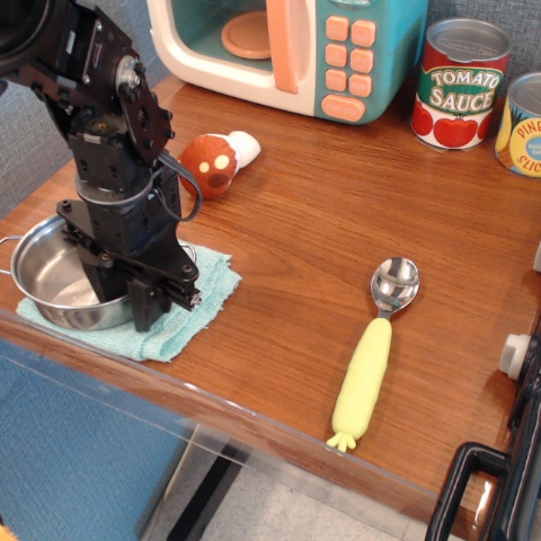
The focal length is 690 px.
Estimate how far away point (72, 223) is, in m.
0.418
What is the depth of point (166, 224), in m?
0.401
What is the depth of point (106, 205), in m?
0.350
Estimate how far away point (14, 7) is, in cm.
22.4
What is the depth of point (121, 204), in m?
0.351
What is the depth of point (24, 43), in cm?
23.2
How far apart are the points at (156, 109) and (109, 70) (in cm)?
5.0
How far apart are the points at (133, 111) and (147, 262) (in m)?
0.097
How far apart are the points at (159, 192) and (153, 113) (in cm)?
5.4
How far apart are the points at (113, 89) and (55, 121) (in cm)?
5.0
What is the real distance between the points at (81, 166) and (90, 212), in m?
0.037
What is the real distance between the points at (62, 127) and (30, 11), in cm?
11.6
